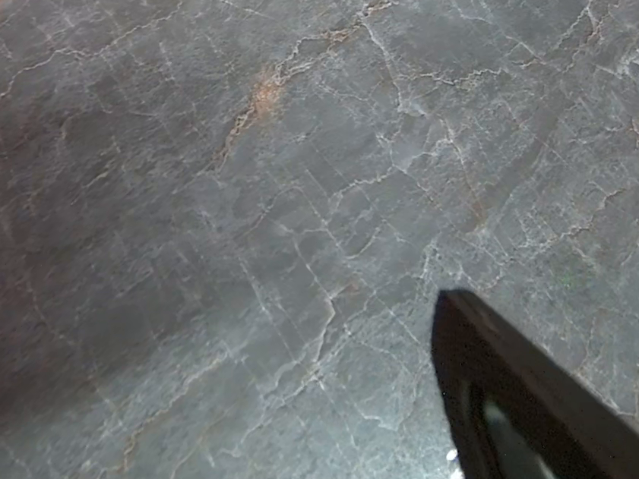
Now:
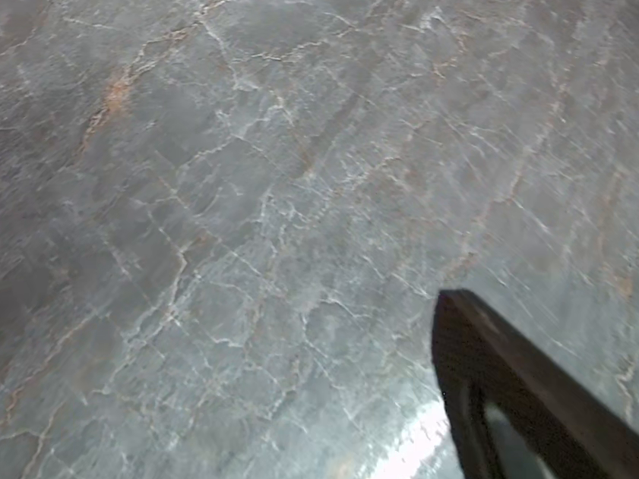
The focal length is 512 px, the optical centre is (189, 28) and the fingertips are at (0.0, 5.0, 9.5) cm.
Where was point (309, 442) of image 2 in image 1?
out of view
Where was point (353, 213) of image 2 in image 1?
[532, 288]
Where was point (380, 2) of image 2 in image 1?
[570, 34]
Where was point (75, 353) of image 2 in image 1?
[203, 399]
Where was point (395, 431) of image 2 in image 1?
out of view
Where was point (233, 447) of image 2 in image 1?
out of view
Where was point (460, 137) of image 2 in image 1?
out of view
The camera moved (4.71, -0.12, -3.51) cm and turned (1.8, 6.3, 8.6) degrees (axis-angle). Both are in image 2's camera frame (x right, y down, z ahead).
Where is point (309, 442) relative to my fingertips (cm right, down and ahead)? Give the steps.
Match in image 1: out of view, so can't triangulate
Depth by eye ≈ 20.1 cm
Right of the camera ≈ 4.7 cm
Down from the camera ≈ 15.3 cm
From the fingertips = (right, down, depth) - fingertips = (4.7, 15.3, 20.1) - (0.0, 5.0, 9.5) = (4.7, 10.3, 10.6) cm
Between the fingers? no
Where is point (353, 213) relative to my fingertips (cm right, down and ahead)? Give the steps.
Match in image 1: (532, 288)
Lens distortion: small
Without the rotation = (532, 288) rotated by (-1.8, -6.3, -8.6) degrees = (493, 242)
Shift in x = 493 - 353 = 140 px
Pixels from centre = 493 - 189 = 304 px
Depth = (focal length * move right - pixels from centre * move ahead) / shift = (512 * 4.71 - 304 * (-3.51)) / 140 = (2411.52 - (-1067.04)) / 140 = 3478.56 / 140 = 24.8 cm
Right of the camera ≈ 8.0 cm
Down from the camera ≈ 8.5 cm
From the fingertips = (right, down, depth) - fingertips = (8.0, 8.5, 24.8) - (0.0, 5.0, 9.5) = (8.0, 3.5, 15.3) cm
Between the fingers? no
